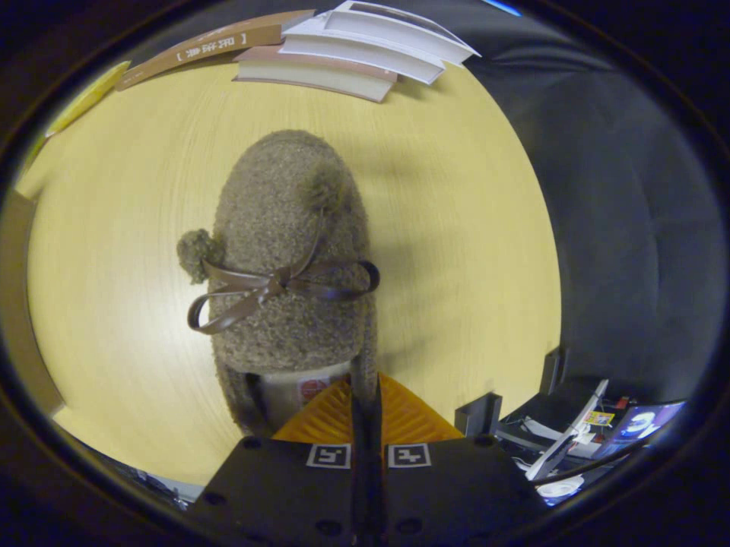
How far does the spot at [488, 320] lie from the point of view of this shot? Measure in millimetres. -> roughly 221 mm
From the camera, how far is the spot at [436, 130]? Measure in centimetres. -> roughly 23.7 cm
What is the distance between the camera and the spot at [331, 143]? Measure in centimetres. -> roughly 18.5 cm
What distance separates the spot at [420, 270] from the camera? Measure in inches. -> roughly 7.8 in
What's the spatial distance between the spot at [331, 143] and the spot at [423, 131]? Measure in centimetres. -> roughly 11.6 cm
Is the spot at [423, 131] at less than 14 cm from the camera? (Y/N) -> N
